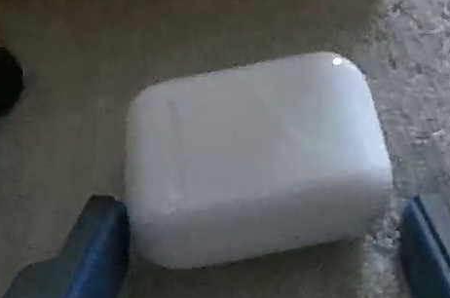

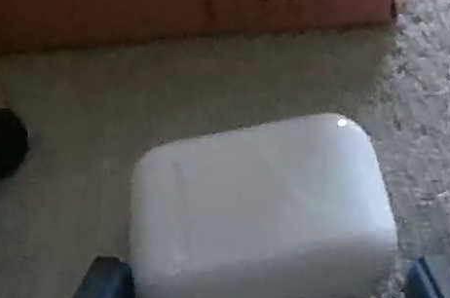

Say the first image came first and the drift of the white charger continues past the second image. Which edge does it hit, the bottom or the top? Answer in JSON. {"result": "the bottom"}
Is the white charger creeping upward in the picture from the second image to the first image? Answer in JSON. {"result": "yes"}
